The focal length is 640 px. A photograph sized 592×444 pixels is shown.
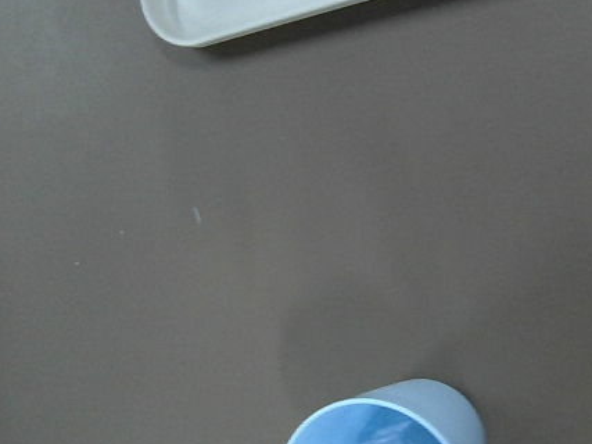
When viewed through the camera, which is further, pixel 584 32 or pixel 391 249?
pixel 391 249

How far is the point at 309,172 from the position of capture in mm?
330

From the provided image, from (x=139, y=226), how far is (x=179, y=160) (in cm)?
4.6

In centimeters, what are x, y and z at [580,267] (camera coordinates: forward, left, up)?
(27.3, -12.6, -2.0)

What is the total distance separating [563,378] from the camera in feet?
0.903

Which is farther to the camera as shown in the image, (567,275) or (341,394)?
(341,394)

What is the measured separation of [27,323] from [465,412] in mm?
277

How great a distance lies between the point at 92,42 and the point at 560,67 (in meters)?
0.265

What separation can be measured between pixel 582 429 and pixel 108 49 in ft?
1.063

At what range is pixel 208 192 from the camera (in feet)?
1.168

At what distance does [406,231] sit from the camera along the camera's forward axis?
30.8cm

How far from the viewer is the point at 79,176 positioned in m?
0.394

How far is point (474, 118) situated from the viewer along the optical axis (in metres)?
0.294

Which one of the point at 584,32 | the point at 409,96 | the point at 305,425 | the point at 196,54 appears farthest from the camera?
the point at 196,54

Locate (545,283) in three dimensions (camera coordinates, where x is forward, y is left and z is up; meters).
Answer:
(0.279, -0.112, -0.028)

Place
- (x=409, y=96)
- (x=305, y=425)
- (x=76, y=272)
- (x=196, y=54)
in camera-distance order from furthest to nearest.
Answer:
1. (x=76, y=272)
2. (x=196, y=54)
3. (x=409, y=96)
4. (x=305, y=425)

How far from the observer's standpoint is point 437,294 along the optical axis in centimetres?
30.1

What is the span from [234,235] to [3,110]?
182 mm

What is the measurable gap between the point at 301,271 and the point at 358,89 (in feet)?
0.316

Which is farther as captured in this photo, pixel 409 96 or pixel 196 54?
pixel 196 54

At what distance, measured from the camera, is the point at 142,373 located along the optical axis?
1.225 feet

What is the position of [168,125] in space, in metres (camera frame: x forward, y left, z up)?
(0.368, 0.071, 0.054)

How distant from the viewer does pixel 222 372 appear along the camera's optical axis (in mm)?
351
